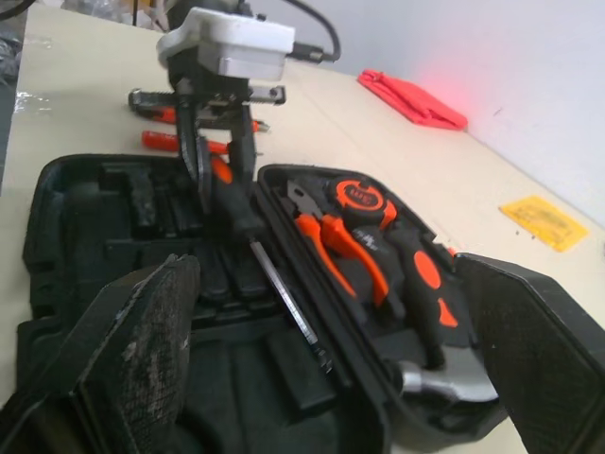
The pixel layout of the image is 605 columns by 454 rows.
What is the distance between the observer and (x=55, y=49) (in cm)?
47.0

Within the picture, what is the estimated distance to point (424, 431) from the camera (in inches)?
6.81

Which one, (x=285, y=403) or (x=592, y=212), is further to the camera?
(x=592, y=212)

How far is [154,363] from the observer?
6.8 centimetres

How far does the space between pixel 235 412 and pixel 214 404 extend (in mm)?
11

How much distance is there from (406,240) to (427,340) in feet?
0.315

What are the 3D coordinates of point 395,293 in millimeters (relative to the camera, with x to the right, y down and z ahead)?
(66, 48, 260)

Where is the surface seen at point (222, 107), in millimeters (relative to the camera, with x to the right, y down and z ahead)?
(-56, -83, 264)

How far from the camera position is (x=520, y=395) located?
7.1 centimetres

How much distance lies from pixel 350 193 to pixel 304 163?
0.116 meters

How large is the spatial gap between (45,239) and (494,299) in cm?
21.6

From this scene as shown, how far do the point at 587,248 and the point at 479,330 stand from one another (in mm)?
544

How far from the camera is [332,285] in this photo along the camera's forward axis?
0.235 m

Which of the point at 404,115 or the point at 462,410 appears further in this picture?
the point at 404,115

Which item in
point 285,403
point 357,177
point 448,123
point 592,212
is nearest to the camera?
point 285,403

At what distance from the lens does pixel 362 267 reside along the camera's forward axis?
10.56 inches

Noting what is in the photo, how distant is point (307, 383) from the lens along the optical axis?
186mm

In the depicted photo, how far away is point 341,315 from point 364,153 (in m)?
0.340

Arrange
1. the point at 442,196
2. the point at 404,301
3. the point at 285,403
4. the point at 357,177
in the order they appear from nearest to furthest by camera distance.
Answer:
the point at 285,403 < the point at 404,301 < the point at 357,177 < the point at 442,196

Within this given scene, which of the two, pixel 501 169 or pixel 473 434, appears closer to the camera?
pixel 473 434

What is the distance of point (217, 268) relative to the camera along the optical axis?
22.8 centimetres

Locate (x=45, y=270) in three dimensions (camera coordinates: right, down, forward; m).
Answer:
(-0.129, 0.023, 0.187)

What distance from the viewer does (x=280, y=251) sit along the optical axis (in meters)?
0.250
